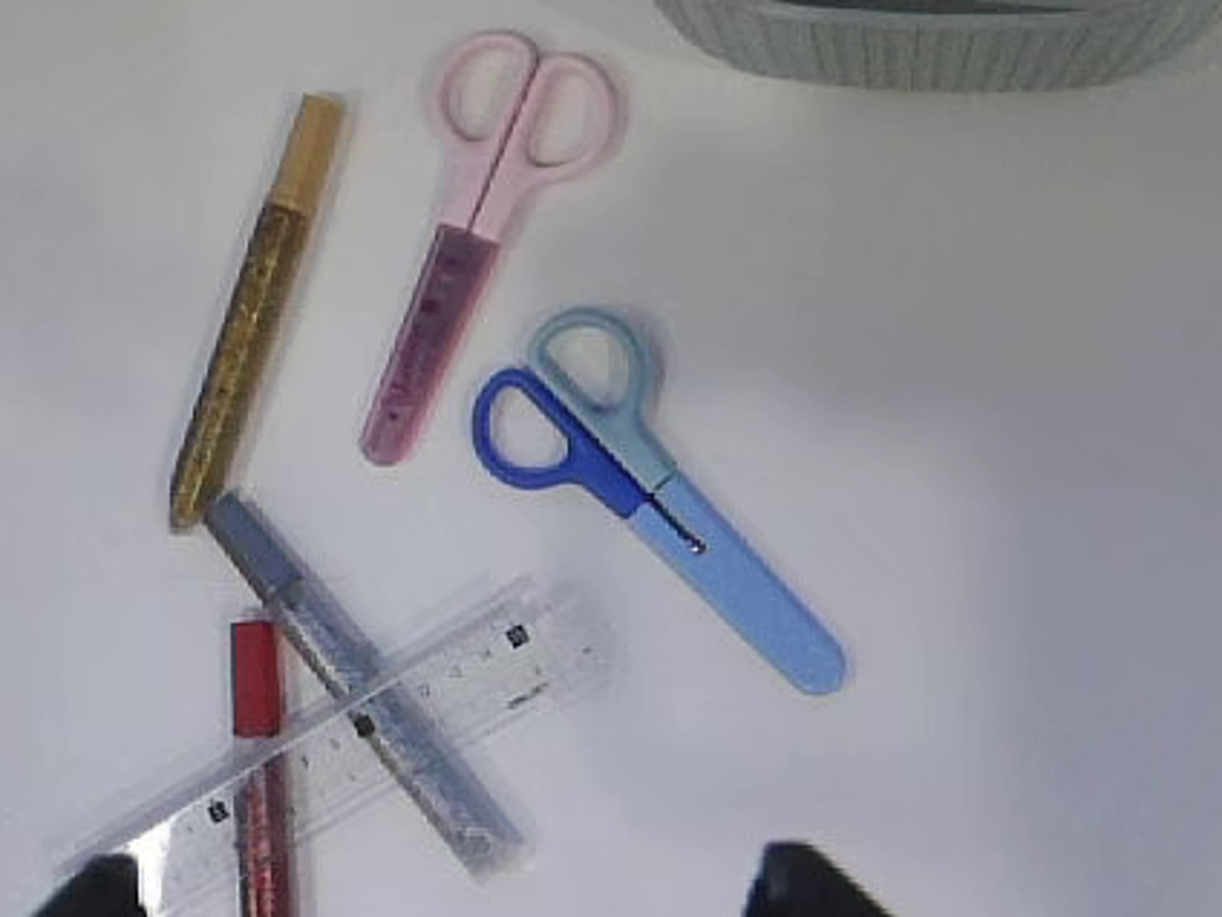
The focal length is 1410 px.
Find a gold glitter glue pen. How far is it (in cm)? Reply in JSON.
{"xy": [249, 312], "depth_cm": 40.4}
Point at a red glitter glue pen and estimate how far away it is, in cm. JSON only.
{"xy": [266, 878], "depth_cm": 39.9}
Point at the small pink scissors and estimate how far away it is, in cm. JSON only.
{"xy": [474, 229], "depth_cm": 39.7}
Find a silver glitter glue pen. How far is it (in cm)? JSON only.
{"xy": [361, 679], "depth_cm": 39.5}
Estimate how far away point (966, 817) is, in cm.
35.8
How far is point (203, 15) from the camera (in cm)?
42.3
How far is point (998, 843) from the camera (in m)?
0.36
